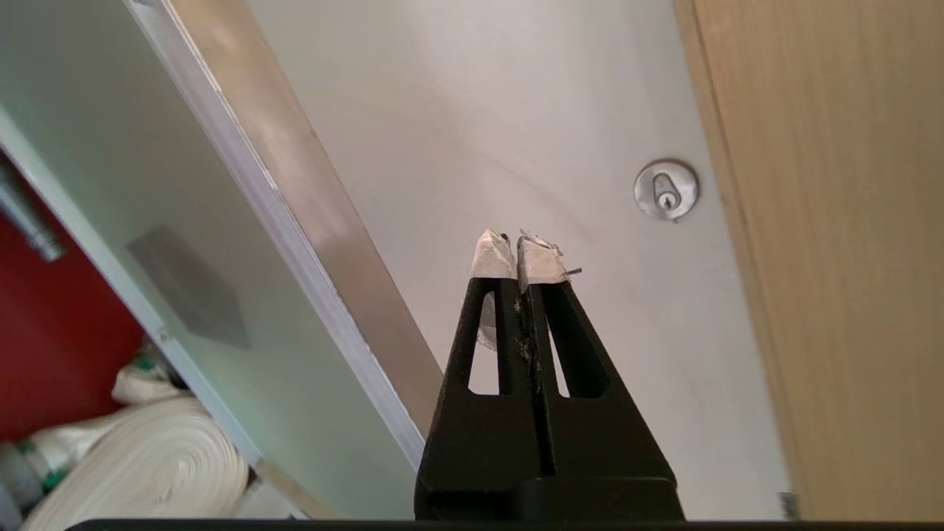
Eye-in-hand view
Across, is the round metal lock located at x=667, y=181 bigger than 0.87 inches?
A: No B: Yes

B

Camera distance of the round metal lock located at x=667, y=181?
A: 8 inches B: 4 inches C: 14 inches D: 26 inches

C

